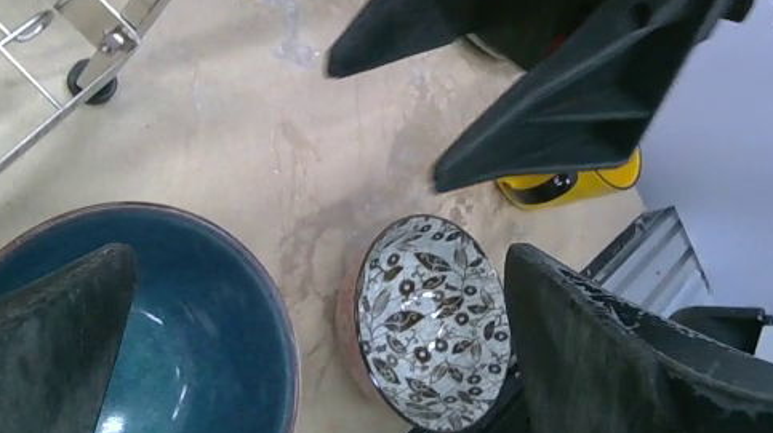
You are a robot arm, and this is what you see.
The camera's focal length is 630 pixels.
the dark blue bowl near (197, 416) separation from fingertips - 0.178 metres
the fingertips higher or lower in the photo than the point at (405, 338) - higher
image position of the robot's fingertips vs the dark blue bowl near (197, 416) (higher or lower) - higher
